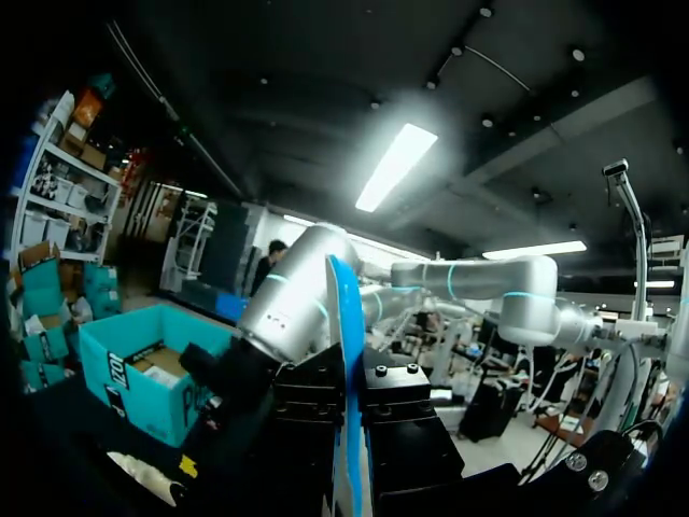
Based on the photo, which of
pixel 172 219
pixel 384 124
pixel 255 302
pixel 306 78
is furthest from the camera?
pixel 172 219

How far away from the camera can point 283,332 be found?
0.233 metres

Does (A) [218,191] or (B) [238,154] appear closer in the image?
(B) [238,154]

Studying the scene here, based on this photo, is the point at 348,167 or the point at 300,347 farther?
the point at 348,167

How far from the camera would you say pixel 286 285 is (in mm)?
251

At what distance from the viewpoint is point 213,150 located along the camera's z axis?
3.064 m

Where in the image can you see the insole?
[348, 322]

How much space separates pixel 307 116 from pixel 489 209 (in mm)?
2863

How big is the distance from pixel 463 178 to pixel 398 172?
2.580ft

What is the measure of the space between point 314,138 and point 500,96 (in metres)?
2.319

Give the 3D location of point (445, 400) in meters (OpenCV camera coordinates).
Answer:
(0.833, 1.197, 1.635)

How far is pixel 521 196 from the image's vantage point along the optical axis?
2507mm

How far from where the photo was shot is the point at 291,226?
15.636ft

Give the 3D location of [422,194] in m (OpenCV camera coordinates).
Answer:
(1.039, -1.026, 3.093)

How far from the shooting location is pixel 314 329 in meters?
0.270

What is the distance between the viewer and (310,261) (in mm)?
270

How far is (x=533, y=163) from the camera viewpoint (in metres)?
1.775

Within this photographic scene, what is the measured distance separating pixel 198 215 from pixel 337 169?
270.9 centimetres
